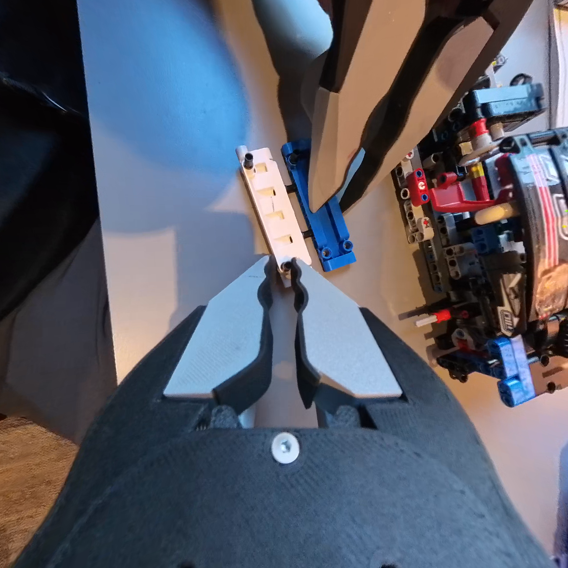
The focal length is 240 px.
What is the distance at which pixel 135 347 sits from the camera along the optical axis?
0.141 meters

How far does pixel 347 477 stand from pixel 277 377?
0.115 metres

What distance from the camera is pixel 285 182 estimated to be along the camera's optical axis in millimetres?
164

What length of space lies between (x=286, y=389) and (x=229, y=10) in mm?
255

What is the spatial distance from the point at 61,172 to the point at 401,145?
214mm

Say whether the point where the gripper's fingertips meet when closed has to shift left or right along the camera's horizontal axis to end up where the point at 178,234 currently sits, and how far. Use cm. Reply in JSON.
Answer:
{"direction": "left", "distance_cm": 6.5}

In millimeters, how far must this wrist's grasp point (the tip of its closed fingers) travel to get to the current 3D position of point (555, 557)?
323

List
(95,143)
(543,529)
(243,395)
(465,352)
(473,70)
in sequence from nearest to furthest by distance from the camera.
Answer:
(243,395)
(473,70)
(95,143)
(465,352)
(543,529)

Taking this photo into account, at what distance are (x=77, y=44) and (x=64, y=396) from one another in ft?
0.765

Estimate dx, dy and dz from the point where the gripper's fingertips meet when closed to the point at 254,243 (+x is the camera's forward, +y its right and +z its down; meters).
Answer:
(0.005, -0.019, -0.012)

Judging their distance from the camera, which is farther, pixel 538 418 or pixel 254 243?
pixel 538 418

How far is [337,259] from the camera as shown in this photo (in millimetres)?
160

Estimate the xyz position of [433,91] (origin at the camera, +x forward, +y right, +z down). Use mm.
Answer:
(114, 72, -92)

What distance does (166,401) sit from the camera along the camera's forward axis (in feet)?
0.205

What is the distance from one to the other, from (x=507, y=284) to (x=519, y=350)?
0.141 feet

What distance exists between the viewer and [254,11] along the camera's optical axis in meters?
0.163

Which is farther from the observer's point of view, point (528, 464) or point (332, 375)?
point (528, 464)

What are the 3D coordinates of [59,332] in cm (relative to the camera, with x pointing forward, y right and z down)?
(17.3, -16.3, 3.5)

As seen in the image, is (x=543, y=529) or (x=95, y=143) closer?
(x=95, y=143)

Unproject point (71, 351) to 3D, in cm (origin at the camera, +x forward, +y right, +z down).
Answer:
(17.3, -15.4, 4.9)

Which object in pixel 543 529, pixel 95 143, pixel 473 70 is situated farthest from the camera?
pixel 543 529

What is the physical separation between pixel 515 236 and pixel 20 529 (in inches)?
49.05

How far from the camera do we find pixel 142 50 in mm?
148

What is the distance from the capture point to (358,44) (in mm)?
90

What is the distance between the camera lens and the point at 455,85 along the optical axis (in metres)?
0.116

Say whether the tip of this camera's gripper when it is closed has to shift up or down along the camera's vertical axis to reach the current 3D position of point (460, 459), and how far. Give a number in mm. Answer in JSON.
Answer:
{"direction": "down", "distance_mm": 52}

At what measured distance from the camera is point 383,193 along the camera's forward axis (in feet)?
0.582
